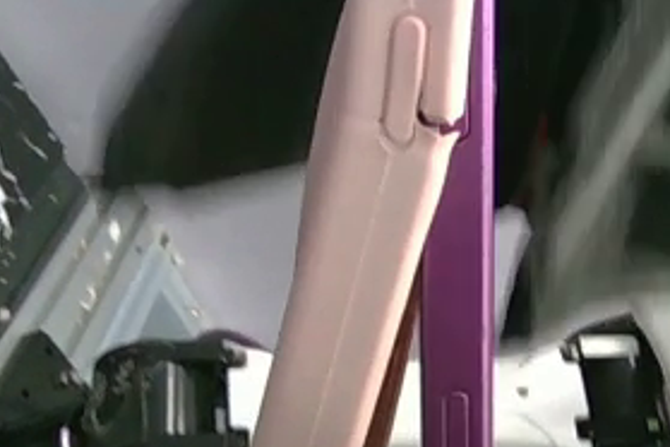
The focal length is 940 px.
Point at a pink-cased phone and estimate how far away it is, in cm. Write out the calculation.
Position in the image: (397, 82)
Opposite edges: (306, 193), (431, 215)
Size in the image = sqrt((431 - 306)^2 + (215 - 193)^2) = 127 px
Actual size ≈ 1.3 cm
Distance = focal length * actual size / size in the image = 940 * 1.3 / 127 = 9.6 cm
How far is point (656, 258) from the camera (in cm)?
17.1
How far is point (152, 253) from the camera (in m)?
0.744
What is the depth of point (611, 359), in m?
0.531
